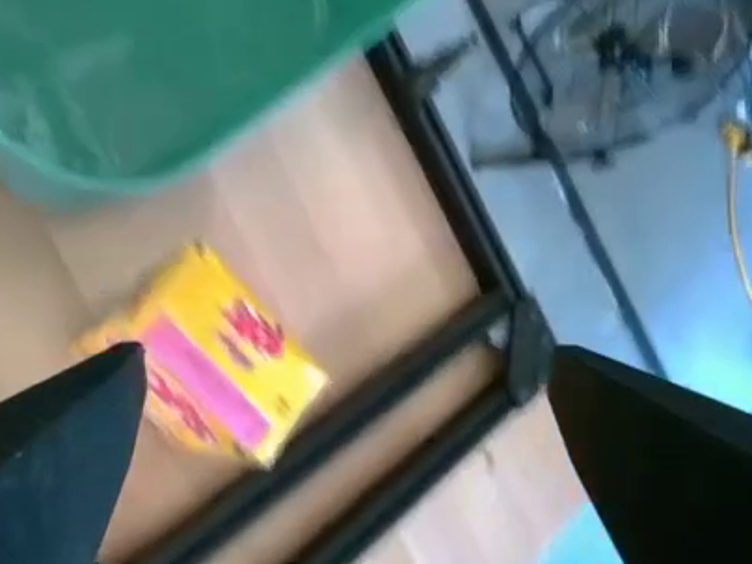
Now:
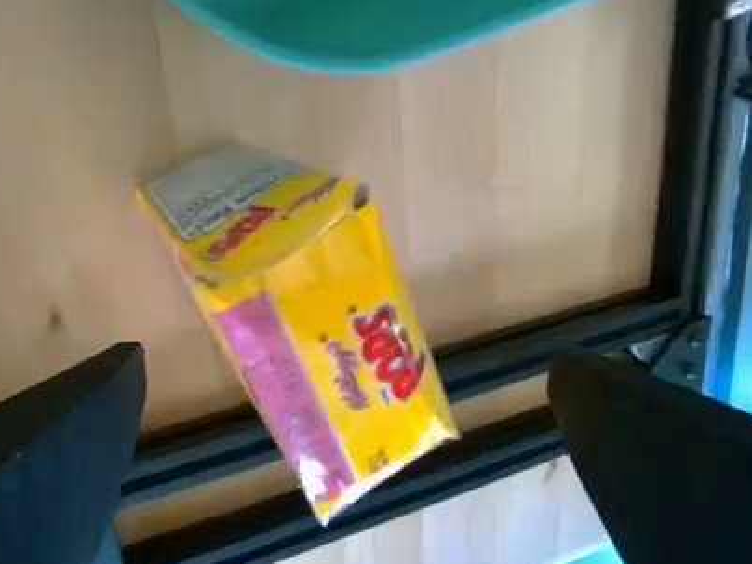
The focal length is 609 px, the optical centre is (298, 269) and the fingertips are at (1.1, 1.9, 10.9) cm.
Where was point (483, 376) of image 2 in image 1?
[387, 396]
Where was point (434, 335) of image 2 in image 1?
[337, 381]
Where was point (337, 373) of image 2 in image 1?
[226, 350]
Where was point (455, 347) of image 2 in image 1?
[358, 385]
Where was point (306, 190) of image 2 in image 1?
[169, 262]
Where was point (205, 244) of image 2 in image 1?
[120, 312]
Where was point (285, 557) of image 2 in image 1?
out of view
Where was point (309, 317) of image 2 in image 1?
[194, 319]
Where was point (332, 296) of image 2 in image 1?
[204, 302]
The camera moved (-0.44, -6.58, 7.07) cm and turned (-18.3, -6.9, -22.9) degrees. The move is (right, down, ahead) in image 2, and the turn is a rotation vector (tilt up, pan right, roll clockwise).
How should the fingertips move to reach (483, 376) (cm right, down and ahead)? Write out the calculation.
In image 1: (387, 396)
Lens distortion: small
Corrected for the turn = (387, 396) rotated by (18.3, 6.9, 22.9) degrees = (441, 244)
Shift in y = 244 - 376 = -132 px
Pixels from centre = 244 - 269 = -25 px
Depth = (focal length * move down - pixels from centre * move ahead) / shift = (609 * (-6.58) - (-25) * 7.07) / (-132) = (-4007.22 - (-176.75)) / (-132) = -3830.47 / (-132) = 29.0 cm
Right of the camera = (x - centre x) * depth / focal length = (483 - 298) * 29.0 / 609 = 8.8 cm
Down from the camera = (y - centre y) * depth / focal length = (376 - 269) * 29.0 / 609 = 5.1 cm
From the fingertips = (right, down, depth) - fingertips = (8.8, 5.1, 29.0) - (1.1, 1.9, 10.9) = (7.7, 3.2, 18.1) cm
Between the fingers? no
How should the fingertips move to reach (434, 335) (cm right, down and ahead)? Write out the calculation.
In image 1: (337, 381)
Lens distortion: small
Corrected for the turn = (337, 381) rotated by (18.3, 6.9, 22.9) degrees = (401, 211)
Shift in y = 211 - 335 = -124 px
Pixels from centre = 211 - 269 = -58 px
Depth = (focal length * move down - pixels from centre * move ahead) / shift = (609 * (-6.58) - (-58) * 7.07) / (-124) = (-4007.22 - (-410.06)) / (-124) = -3597.16 / (-124) = 29.0 cm
Right of the camera = (x - centre x) * depth / focal length = (434 - 298) * 29.0 / 609 = 6.5 cm
Down from the camera = (y - centre y) * depth / focal length = (335 - 269) * 29.0 / 609 = 3.1 cm
From the fingertips = (right, down, depth) - fingertips = (6.5, 3.1, 29.0) - (1.1, 1.9, 10.9) = (5.4, 1.2, 18.1) cm
Between the fingers? no
